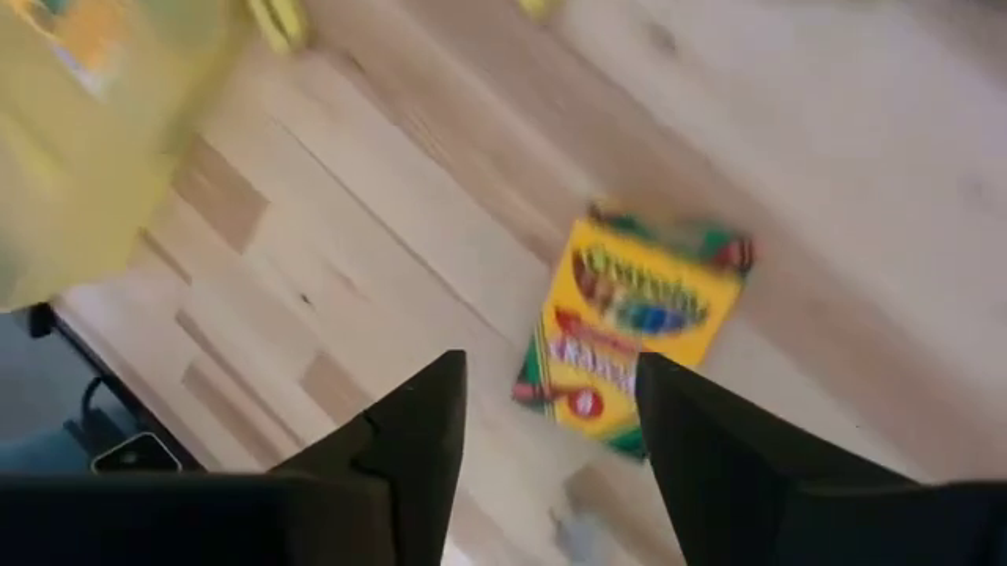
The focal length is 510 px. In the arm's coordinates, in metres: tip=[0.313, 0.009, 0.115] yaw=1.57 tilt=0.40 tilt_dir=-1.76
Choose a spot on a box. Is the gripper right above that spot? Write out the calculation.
Box: at (639, 330)
Spot straight below the gripper: (637, 257)
Gap right in the picture ≈ 0.004 m
Gap up in the picture ≈ -0.032 m
Picture right, in the arm's axes = (cos(yaw), sin(yaw)) = (cos(1.57), sin(1.57)) = (0.001, 1.000)
Picture up, in the arm's axes = (-sin(yaw), cos(yaw)) = (-1.000, 0.001)
Move = gap right * picture right + gap up * picture up = 0.004 * (0.001, 1.000) + (-0.032) * (-1.000, 0.001) = (0.032, 0.004) m
New position = tip + move = (0.313, 0.009) + (0.032, 0.004) = (0.345, 0.013) m
Length of the move = sqrt(0.032^2 + 0.004^2) = 0.032 m
Lined up (within 0.02 m)? 0.032 >= 0.02, so no
